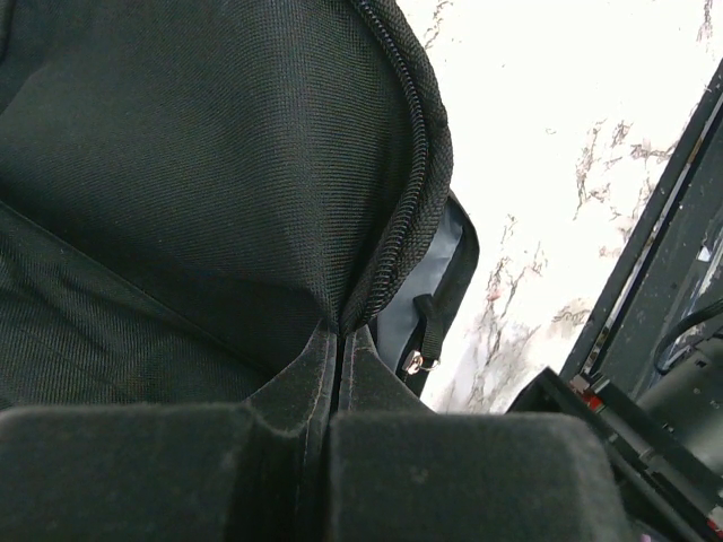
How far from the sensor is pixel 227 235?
15.9 cm

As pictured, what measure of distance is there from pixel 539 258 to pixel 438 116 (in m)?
0.269

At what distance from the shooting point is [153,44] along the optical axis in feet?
0.594

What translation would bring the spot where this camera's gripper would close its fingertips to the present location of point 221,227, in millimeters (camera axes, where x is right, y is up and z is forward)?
(-45, 36, 11)

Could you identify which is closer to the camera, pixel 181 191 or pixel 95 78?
pixel 181 191

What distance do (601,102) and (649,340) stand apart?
224 millimetres

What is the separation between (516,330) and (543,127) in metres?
0.176

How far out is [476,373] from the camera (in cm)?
35.2

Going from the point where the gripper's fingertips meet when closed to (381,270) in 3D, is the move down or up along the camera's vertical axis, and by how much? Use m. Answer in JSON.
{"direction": "up", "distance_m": 0.021}

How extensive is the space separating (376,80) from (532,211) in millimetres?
266

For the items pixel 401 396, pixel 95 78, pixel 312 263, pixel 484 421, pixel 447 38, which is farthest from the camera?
pixel 447 38

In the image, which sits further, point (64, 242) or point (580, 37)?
point (580, 37)

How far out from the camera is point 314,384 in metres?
0.092

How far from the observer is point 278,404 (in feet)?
0.267

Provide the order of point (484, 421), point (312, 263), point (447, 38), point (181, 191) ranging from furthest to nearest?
1. point (447, 38)
2. point (181, 191)
3. point (312, 263)
4. point (484, 421)

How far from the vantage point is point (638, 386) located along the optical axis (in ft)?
1.321

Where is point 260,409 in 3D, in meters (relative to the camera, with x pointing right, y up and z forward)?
(-0.018, -0.024, 0.078)

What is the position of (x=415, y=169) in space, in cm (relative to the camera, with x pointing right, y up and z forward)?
(1.6, 3.4, 14.0)

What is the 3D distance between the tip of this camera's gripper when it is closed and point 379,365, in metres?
0.046

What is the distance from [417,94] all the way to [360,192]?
3.5 centimetres

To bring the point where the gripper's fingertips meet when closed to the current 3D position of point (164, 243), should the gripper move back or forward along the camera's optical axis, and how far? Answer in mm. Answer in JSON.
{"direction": "forward", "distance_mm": 28}

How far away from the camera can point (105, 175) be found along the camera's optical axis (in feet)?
0.602

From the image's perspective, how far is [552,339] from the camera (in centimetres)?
37.6

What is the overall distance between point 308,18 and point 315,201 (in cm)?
6.1

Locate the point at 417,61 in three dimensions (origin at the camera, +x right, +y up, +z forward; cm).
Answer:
(1.7, 6.7, 13.7)

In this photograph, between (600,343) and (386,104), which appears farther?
(600,343)

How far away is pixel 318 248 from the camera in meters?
0.139
